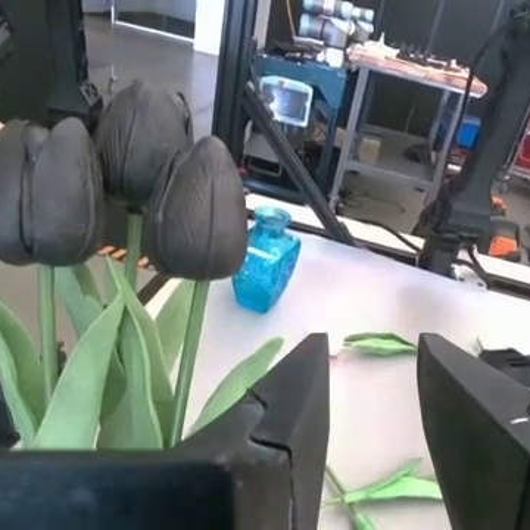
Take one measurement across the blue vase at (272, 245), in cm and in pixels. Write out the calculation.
Real size ≈ 13.0 cm
Edges: (250, 309), (285, 210)
Apparent size = √((285 - 250)² + (309 - 210)²) = 105 px
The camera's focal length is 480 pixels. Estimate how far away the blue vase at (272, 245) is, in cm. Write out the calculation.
Depth = focal length · real size / apparent size = 480 · 13.0 / 105 = 59.4 cm
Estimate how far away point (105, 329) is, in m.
0.147
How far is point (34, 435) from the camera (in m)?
0.155
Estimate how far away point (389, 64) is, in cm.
257.4
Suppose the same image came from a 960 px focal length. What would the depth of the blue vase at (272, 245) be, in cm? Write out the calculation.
Depth = focal length · real size / apparent size = 960 · 13.0 / 105 = 118.9 cm
